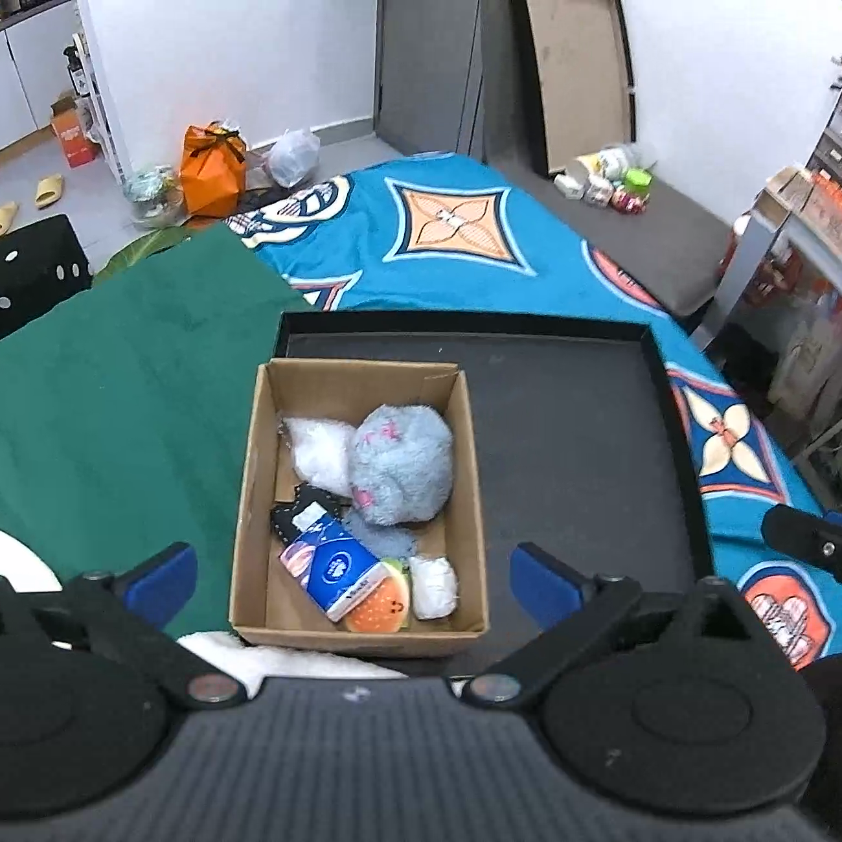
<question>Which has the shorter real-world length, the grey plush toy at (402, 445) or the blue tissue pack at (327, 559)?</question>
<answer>blue tissue pack</answer>
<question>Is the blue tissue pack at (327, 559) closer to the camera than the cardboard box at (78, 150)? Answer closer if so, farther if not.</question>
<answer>closer</answer>
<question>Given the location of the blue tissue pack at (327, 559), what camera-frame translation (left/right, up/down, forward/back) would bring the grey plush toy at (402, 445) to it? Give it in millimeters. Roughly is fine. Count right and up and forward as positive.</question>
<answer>-52, -76, -21</answer>
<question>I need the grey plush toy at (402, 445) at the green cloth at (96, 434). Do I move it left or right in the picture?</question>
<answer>left</answer>
